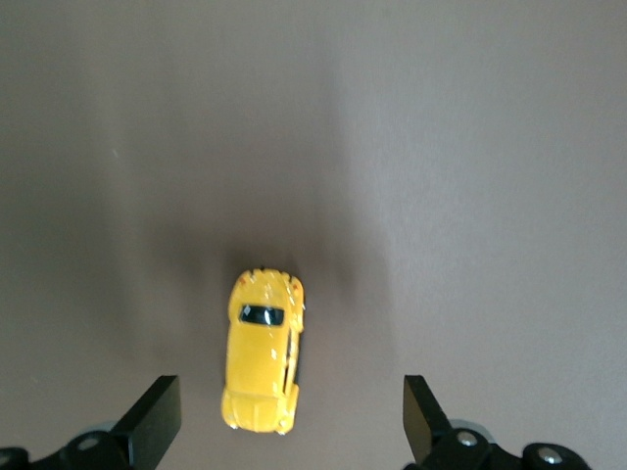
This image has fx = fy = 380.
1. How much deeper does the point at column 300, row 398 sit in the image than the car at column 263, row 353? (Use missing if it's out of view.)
around 4.1 cm
